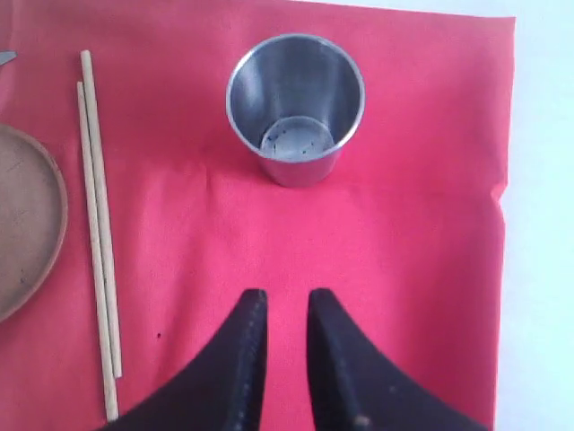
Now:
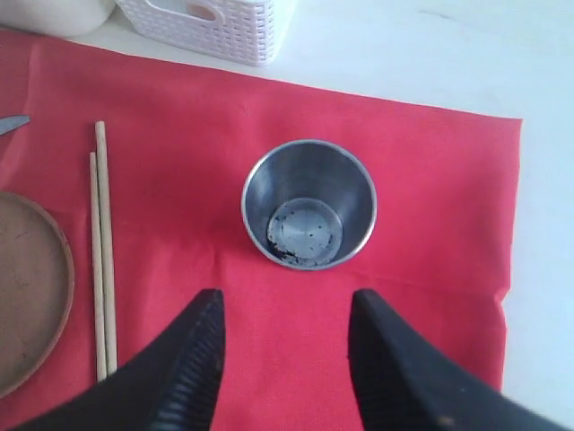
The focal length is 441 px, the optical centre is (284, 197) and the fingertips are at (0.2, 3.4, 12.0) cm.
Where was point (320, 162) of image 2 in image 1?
[306, 64]
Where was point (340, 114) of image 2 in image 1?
[327, 25]
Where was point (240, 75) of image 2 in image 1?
out of view
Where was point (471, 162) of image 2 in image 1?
[463, 63]
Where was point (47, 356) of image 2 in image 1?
[43, 280]
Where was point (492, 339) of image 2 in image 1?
[490, 238]
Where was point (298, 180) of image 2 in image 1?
[287, 93]
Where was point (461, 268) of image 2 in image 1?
[456, 170]
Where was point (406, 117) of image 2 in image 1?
[393, 23]
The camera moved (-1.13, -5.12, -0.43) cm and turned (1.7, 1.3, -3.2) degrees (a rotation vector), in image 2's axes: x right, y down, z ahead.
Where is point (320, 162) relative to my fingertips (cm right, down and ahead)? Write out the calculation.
Same point in image 1: (306, 64)
Lens distortion: small
Corrected for the turn = (306, 64) rotated by (-1.7, -1.3, 3.2) degrees = (303, 79)
Shift in y = 79 - 162 = -83 px
Pixels from centre = 79 - 197 = -118 px
Depth = (focal length * move down - pixels from centre * move ahead) / shift = (441 * (-5.12) - (-118) * (-0.43)) / (-83) = (-2257.92 - 50.74) / (-83) = -2308.66 / (-83) = 27.8 cm
Right of the camera = (x - centre x) * depth / focal length = (320 - 284) * 27.8 / 441 = 2.3 cm
Down from the camera = (y - centre y) * depth / focal length = (162 - 197) * 27.8 / 441 = -2.2 cm
From the fingertips = (right, down, depth) - fingertips = (2.3, -2.2, 27.8) - (0.2, 3.4, 12.0) = (2.1, -5.6, 15.8) cm
Between the fingers? no
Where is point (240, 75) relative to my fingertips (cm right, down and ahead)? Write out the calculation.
Same point in image 1: out of view, so can't triangulate
Depth by eye: about 34.7 cm
Right of the camera = (x - centre x) * depth / focal length = (240 - 284) * 34.7 / 441 = -3.5 cm
Down from the camera = (y - centre y) * depth / focal length = (75 - 197) * 34.7 / 441 = -9.6 cm
From the fingertips = (right, down, depth) - fingertips = (-3.5, -9.6, 34.7) - (0.2, 3.4, 12.0) = (-3.7, -13.0, 22.7) cm
Between the fingers? no
